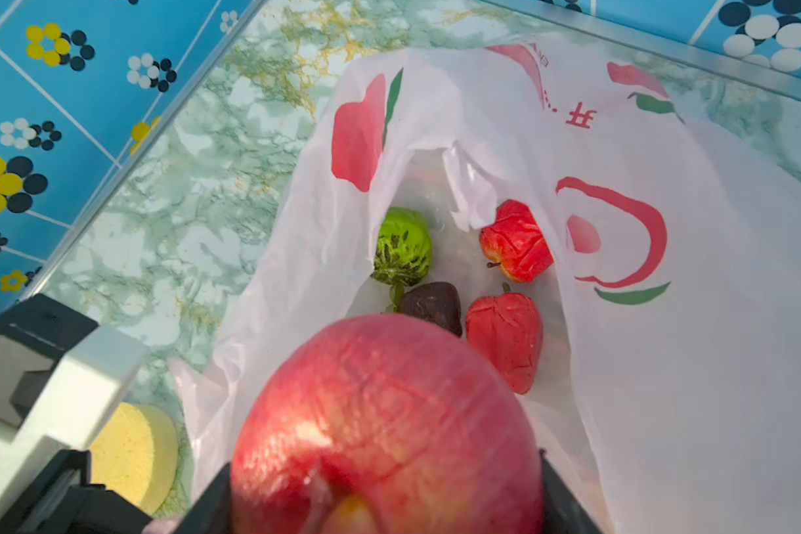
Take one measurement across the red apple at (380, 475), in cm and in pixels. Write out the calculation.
Actual size ≈ 5.6 cm
Opposite edges: (232, 475), (541, 475)
Size in pixels = 541 - 232 = 309 px
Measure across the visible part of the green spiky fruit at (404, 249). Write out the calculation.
Actual size ≈ 6.7 cm
Opposite edges: (398, 288), (411, 210)
Size in pixels = √((411 - 398)² + (288 - 210)²) = 79 px
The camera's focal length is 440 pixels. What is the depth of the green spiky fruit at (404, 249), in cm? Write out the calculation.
Distance from the camera = focal length · actual size / size in pixels = 440 · 6.7 / 79 = 37.3 cm
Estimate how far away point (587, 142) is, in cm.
22.6
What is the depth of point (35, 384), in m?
0.145
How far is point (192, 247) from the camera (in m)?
0.516
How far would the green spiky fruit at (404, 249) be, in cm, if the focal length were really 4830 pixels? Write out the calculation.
Distance from the camera = focal length · actual size / size in pixels = 4830 · 6.7 / 79 = 409.6 cm
